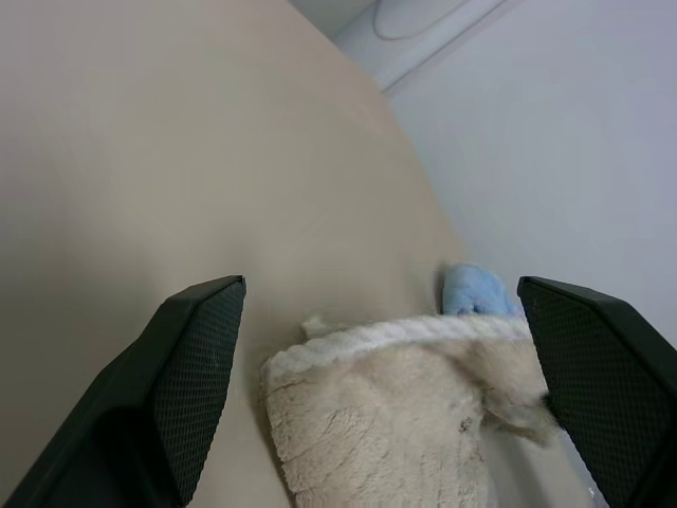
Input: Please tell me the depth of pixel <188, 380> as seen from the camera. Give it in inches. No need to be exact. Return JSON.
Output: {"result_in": 3}
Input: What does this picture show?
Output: It shows a gripper's view of a beige surface beside a white area, with a fluffy beige item and a small light blue object lying between its black fingers.
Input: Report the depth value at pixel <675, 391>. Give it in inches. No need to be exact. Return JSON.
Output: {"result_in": 2}
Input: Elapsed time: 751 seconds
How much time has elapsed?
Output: 751 seconds
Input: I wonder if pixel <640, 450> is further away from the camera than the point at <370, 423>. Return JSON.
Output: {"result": false}
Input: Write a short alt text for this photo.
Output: A fluffy beige item with a white rope-like edge lies on a beige surface between two black gripper fingers.
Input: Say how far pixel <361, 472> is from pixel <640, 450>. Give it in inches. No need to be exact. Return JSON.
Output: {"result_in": 4}
